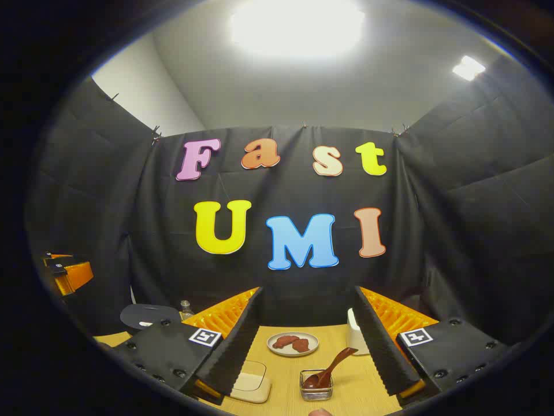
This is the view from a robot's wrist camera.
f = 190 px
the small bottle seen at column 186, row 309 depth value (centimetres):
60.2
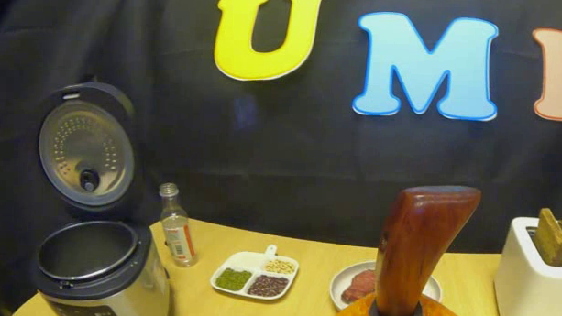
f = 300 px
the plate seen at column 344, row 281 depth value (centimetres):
50.7
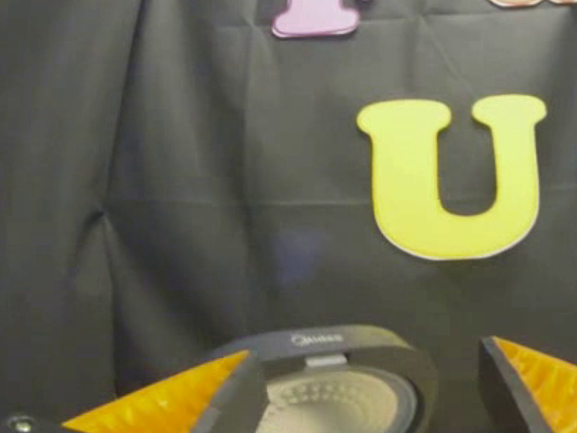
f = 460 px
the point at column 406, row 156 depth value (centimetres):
76.8
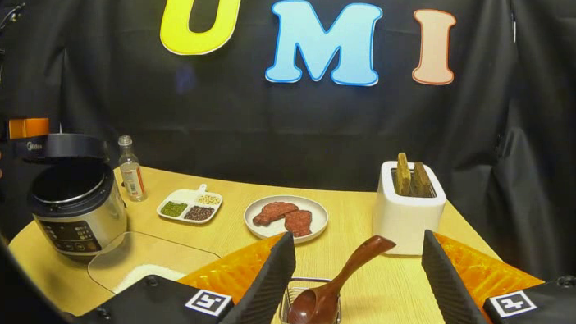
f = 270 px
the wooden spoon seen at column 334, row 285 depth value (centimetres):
28.6
